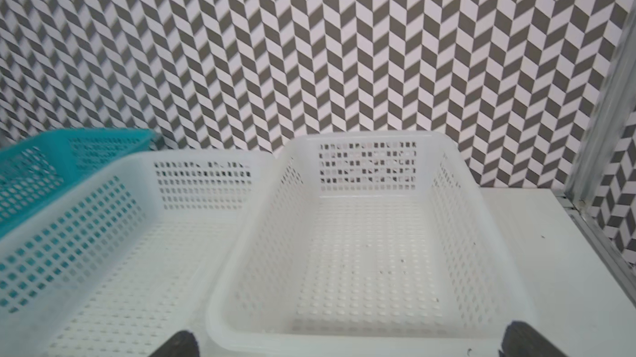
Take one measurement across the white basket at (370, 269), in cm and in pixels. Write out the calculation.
Real size ≈ 26.7 cm
Edges: (235, 245), (506, 248)
Apparent size = sqrt((506 - 235)^2 + (248 - 245)^2) = 271 px
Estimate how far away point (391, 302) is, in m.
0.37
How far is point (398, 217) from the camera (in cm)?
48.9
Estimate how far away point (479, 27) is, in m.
0.42
